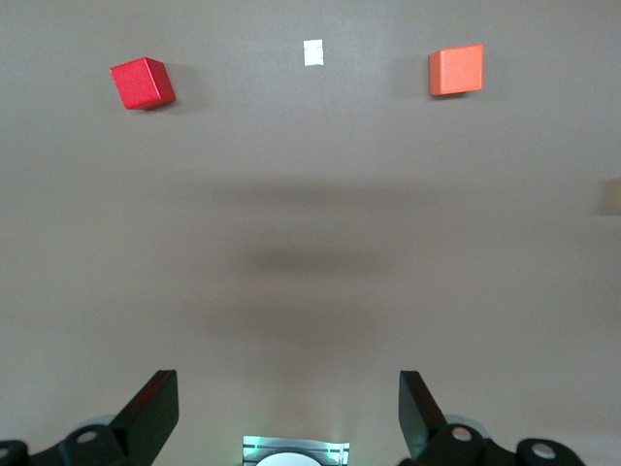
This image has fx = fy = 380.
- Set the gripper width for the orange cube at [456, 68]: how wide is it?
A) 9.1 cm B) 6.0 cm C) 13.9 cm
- B) 6.0 cm
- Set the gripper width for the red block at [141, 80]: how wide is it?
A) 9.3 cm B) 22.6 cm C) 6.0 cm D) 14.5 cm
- C) 6.0 cm
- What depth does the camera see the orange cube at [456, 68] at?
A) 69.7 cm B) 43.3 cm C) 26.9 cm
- B) 43.3 cm
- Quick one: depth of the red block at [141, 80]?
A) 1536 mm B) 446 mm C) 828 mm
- B) 446 mm
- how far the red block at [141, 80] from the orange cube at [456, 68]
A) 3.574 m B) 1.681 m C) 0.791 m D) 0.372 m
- D) 0.372 m
